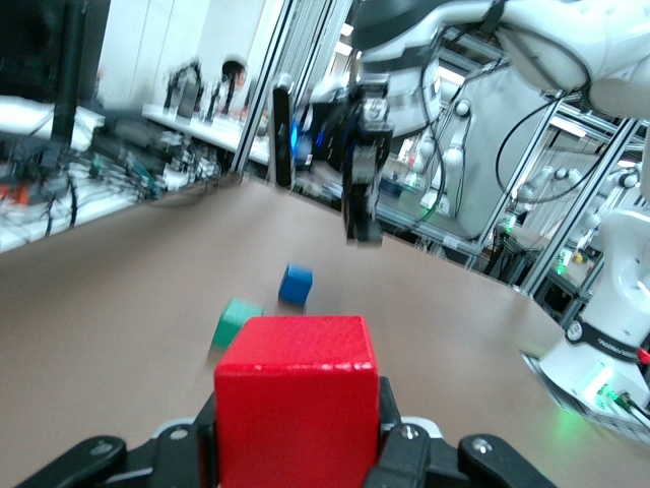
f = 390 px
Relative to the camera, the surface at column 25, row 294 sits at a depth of 480 mm.
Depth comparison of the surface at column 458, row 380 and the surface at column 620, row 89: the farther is the surface at column 458, row 380.
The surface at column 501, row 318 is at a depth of 1120 mm.
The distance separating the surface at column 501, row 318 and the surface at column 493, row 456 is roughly 1125 mm.
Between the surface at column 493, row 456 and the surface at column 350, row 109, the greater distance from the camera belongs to the surface at column 350, row 109.
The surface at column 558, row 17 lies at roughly 513 mm from the camera.
